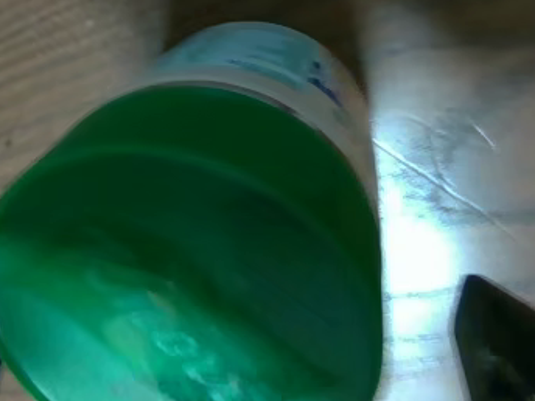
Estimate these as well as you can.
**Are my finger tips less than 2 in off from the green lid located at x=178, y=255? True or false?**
true

